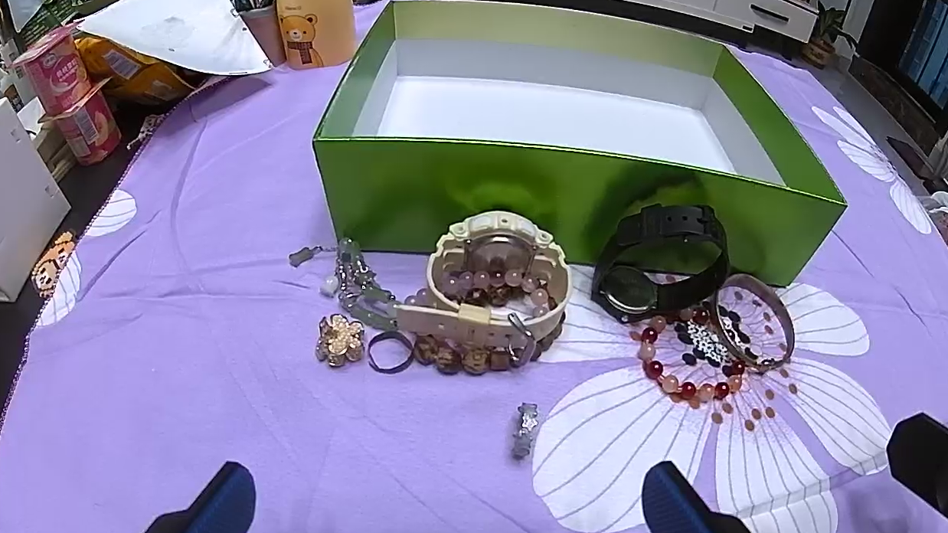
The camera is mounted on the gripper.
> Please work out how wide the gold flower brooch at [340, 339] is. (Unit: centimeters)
2.1 cm
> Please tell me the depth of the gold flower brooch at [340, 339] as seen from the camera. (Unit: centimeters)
20.6 cm
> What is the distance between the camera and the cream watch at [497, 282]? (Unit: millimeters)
223 mm
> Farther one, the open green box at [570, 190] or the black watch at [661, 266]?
The black watch
